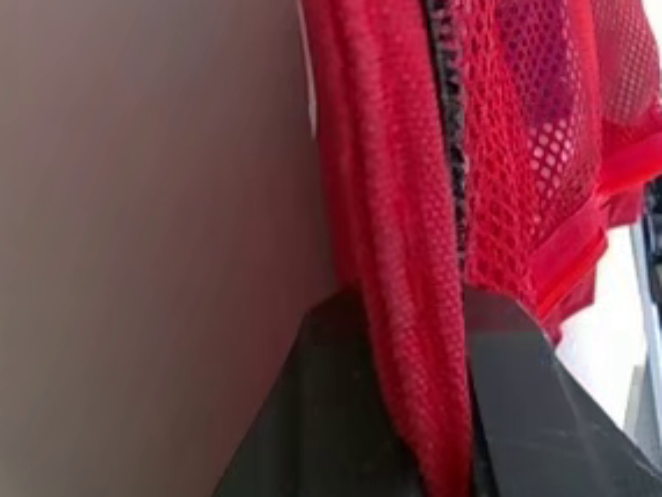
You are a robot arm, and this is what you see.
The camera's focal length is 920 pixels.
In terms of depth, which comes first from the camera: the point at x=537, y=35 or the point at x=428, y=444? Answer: point at x=428, y=444
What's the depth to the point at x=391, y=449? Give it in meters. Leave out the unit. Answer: 0.063
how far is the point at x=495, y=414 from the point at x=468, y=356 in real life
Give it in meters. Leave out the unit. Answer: 0.006
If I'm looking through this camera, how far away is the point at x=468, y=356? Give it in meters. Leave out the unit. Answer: 0.069
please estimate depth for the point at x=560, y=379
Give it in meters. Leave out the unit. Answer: 0.068
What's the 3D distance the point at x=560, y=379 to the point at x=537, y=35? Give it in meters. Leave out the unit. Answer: 0.093
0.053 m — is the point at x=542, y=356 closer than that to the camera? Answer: No.
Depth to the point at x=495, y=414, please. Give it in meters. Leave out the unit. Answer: 0.065
